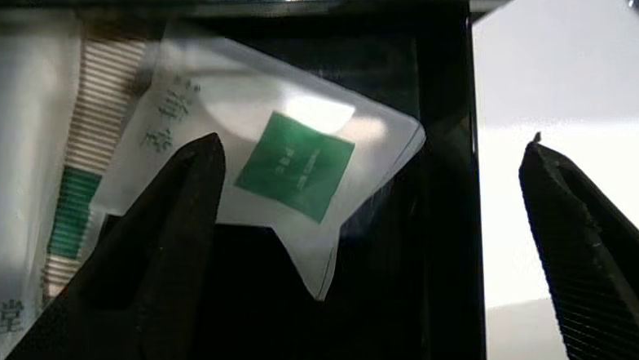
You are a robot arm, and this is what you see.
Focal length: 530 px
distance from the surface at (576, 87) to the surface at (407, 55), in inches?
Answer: 10.8
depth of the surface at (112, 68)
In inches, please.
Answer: 6.8
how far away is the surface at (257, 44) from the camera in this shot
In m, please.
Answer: 0.183
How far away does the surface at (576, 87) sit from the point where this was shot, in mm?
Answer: 406
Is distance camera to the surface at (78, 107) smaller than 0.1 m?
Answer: nope
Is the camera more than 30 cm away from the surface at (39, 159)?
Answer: nope
